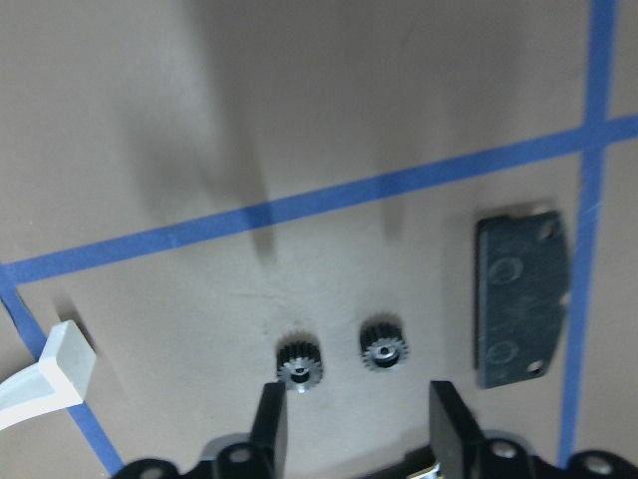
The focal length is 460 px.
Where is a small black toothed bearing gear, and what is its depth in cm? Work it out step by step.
Position in the image: (384, 348)
Edges: (379, 323), (388, 370)
Apparent size = √((388 − 379)² + (370 − 323)²) = 48 px
Real size ≈ 2.2 cm
Distance = focal length × real size / apparent size = 460 × 2.2 / 48 = 21.1 cm
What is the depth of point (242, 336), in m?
0.209
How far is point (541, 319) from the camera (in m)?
0.212
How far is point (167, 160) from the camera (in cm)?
16.9
